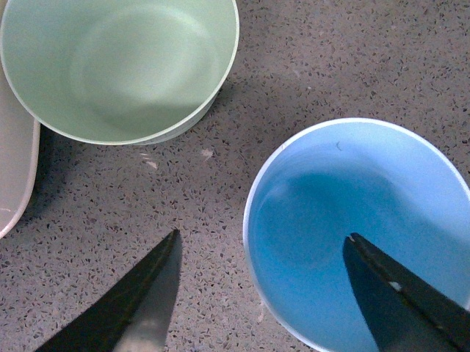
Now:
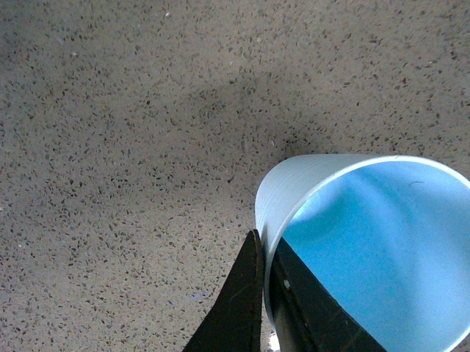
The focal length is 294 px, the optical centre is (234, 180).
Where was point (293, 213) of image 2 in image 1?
moved
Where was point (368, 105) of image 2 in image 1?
out of view
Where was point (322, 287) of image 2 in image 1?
on the gripper
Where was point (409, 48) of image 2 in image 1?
out of view
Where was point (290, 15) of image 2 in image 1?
out of view
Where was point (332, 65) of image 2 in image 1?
out of view
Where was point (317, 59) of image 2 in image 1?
out of view
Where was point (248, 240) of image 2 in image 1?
on the gripper
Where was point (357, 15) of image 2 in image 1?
out of view
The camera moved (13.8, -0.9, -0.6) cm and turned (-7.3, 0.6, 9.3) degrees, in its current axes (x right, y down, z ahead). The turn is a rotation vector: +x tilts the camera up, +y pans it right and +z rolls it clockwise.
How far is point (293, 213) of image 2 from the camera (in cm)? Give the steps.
Same point in image 1: it moved, so can't triangulate
Depth by eye ≈ 8.2 cm
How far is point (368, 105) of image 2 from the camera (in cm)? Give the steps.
Same point in image 1: out of view, so can't triangulate
Depth by eye ≈ 18.6 cm
